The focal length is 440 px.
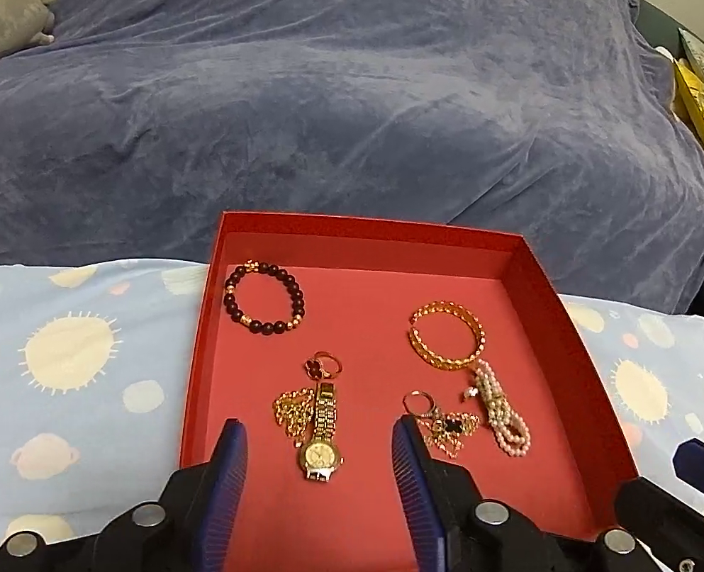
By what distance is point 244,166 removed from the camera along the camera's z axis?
679 millimetres

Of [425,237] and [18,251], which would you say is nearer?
[425,237]

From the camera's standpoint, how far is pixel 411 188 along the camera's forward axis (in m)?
0.729

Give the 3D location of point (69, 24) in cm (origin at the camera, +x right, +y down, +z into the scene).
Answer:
(-72.6, -72.2, 83.5)

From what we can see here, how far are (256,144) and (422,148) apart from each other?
27.0 cm

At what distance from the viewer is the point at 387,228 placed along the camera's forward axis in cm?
32.6

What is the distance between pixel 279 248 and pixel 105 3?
41.69 inches

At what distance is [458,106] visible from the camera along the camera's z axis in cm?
73.3

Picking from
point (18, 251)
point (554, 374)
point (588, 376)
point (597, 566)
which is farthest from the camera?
point (18, 251)

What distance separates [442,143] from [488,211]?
0.506ft

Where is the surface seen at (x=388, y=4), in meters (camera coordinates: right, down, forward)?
(0.097, -0.676, 0.897)

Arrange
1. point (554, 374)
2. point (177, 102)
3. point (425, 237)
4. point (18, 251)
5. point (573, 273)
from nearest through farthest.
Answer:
point (554, 374)
point (425, 237)
point (177, 102)
point (18, 251)
point (573, 273)

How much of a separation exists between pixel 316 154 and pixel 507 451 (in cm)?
56.0

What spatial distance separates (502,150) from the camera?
2.389 ft

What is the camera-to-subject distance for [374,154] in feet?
2.292

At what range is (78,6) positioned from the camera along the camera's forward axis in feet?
2.755

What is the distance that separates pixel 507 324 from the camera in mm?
334

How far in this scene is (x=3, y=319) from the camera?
9.62 inches

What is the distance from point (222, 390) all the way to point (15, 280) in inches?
7.89

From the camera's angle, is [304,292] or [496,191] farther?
[496,191]

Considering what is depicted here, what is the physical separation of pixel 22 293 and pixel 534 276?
393mm

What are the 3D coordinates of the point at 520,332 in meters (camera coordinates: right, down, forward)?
(0.134, 0.034, 0.329)

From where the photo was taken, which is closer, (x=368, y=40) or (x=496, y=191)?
(x=496, y=191)
